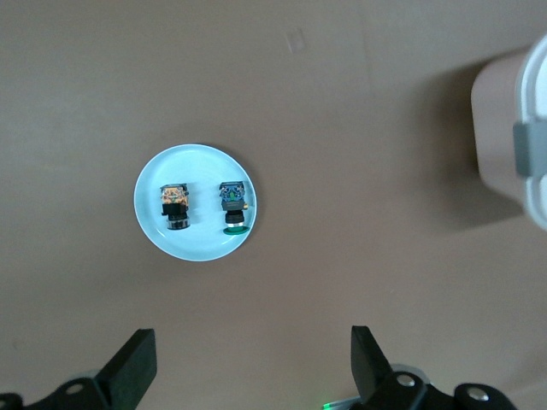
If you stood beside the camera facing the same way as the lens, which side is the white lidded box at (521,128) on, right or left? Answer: right
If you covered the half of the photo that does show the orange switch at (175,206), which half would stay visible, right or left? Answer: right
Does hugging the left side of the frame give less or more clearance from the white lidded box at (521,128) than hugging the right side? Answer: more
